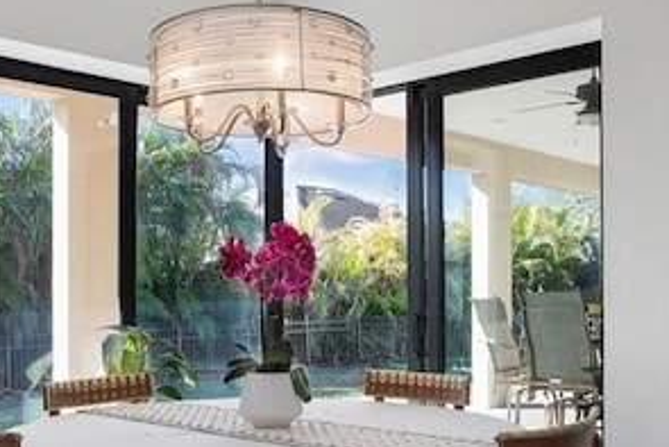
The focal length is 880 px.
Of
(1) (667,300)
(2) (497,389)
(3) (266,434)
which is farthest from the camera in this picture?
(2) (497,389)

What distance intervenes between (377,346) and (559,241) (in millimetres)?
1151

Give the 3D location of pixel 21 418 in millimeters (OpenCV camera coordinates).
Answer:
(-1428, 889, 3862)

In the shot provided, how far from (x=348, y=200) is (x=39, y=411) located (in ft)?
6.39

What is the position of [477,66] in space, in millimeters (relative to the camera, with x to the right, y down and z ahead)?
(671, -735, 4306)

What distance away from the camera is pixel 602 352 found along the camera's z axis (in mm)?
3667

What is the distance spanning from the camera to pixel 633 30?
3550mm

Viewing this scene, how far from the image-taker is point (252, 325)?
485 centimetres

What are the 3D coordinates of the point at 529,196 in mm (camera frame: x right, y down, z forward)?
(874, -116, 4059)

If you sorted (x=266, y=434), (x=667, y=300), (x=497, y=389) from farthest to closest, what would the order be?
1. (x=497, y=389)
2. (x=667, y=300)
3. (x=266, y=434)

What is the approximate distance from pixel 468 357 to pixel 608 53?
5.03ft

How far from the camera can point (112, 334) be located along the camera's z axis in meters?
4.06

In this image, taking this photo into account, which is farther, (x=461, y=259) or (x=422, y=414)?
(x=461, y=259)

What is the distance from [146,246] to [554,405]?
6.85 feet

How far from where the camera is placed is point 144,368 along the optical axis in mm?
4042

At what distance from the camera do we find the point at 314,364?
4778 millimetres

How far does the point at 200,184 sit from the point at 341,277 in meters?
0.90

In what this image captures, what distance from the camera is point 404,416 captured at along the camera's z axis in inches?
95.5

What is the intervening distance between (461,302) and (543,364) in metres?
0.53

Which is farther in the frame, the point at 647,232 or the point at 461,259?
the point at 461,259

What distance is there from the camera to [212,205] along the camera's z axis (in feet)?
15.5

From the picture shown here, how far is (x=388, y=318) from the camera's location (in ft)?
15.0

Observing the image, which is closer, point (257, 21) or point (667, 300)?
point (257, 21)
